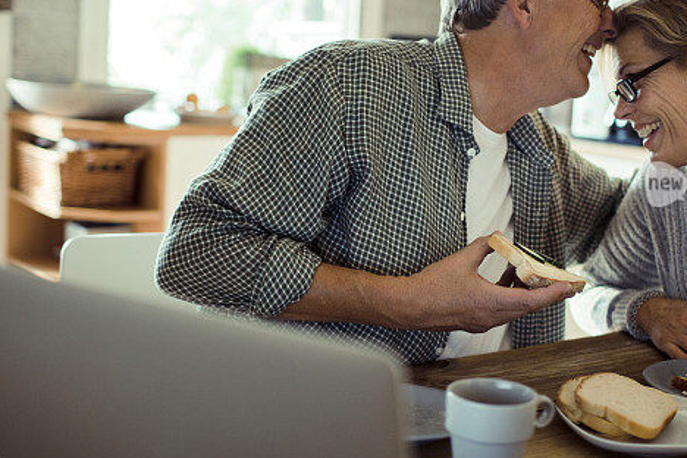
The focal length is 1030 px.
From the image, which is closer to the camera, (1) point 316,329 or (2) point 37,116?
(1) point 316,329

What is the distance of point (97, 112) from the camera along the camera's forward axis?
3515mm

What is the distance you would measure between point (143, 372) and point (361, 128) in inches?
35.3

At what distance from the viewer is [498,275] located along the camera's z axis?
1754 millimetres

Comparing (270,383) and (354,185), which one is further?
(354,185)

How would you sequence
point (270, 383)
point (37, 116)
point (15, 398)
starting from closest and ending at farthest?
1. point (270, 383)
2. point (15, 398)
3. point (37, 116)

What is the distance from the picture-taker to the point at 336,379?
2.10 feet

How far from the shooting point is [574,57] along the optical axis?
1.73m

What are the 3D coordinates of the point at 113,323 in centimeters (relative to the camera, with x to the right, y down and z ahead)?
(-16, 6, 72)

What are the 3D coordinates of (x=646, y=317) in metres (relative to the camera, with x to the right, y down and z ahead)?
(0.47, 0.14, 1.58)

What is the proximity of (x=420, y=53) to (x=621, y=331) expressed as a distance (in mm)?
564

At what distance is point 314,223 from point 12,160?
264cm

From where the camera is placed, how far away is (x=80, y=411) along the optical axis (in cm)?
77

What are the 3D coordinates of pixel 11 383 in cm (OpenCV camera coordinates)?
(-26, 12, 82)

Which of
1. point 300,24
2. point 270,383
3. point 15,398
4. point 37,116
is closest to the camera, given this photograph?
point 270,383

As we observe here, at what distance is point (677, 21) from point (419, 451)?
0.86 meters

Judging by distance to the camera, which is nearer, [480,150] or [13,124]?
[480,150]

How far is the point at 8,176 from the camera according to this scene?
3.90 metres

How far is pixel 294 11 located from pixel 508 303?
3.40 meters

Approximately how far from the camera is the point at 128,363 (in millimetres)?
722

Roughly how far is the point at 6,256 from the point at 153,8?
1169 mm

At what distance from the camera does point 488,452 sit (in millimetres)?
939

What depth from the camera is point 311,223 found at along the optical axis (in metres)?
1.56
